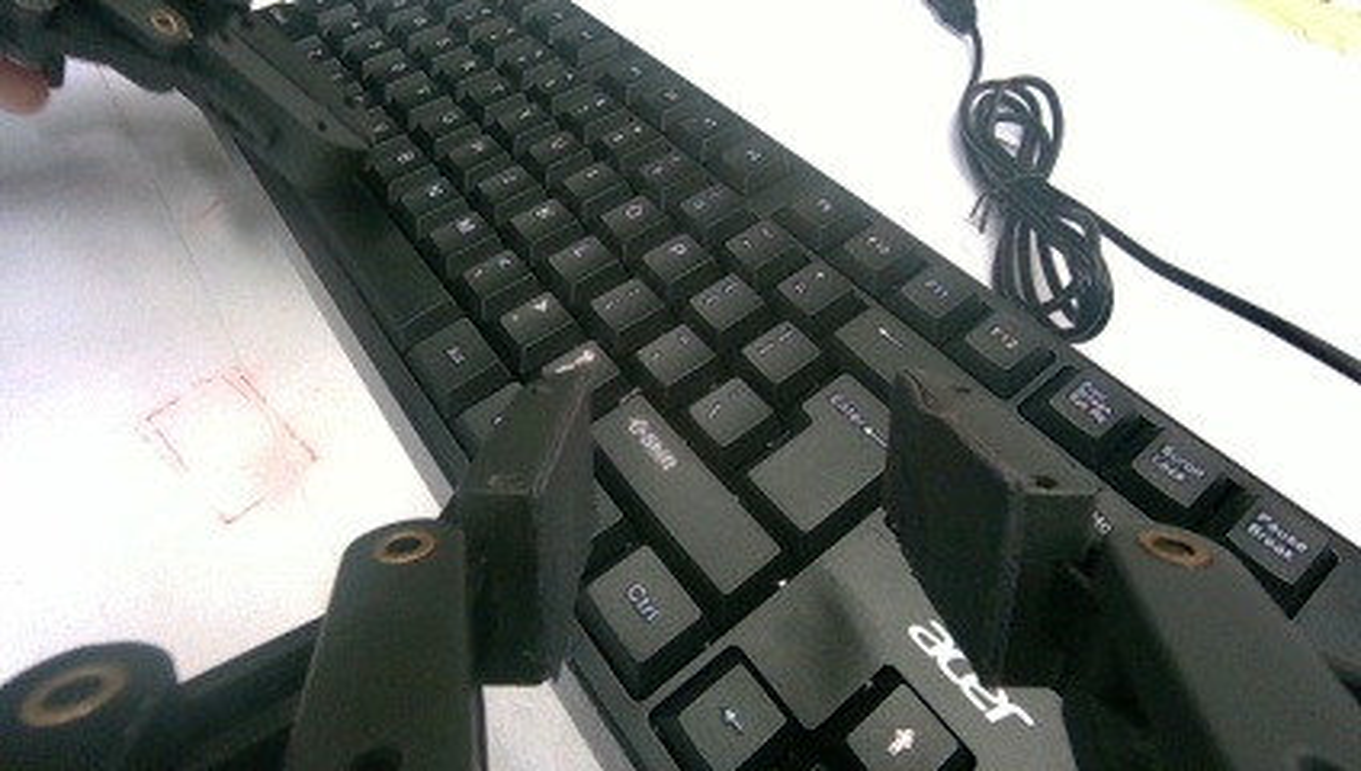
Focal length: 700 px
Input: So how long's the Shift key at (x=707, y=538)? Answer in a sentence.
Output: I make the Shift key at (x=707, y=538) about 4.8 cm.
Input: I'm about to grab the Shift key at (x=707, y=538). How wide is it? Tell me briefly.
Output: 1.7 cm or so.
Input: Which is nearer to us in this shot, the Shift key at (x=707, y=538) or the keyboard at (x=572, y=223)? Tell me briefly.
Output: The Shift key.
Input: Looking at this photo, what's the depth of the faint red square at (x=219, y=435)? Answer in a sentence.
Output: The faint red square at (x=219, y=435) sits about 16.9 cm away.
